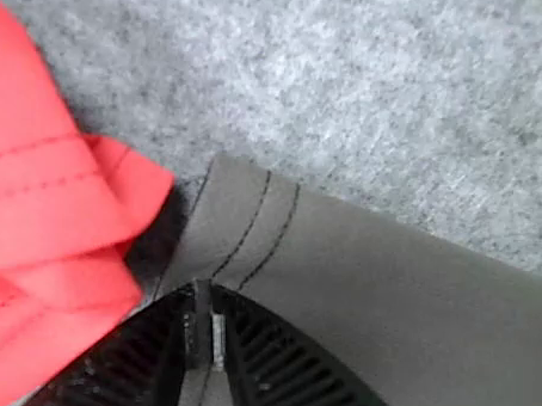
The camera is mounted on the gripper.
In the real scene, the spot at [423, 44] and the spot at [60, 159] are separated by eight centimetres, point to point.
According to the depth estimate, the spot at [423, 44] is twelve centimetres from the camera.
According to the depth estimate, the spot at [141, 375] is nine centimetres from the camera.
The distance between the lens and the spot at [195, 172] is twelve centimetres.
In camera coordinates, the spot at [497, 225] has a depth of thirteen centimetres.
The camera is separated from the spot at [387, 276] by twelve centimetres.
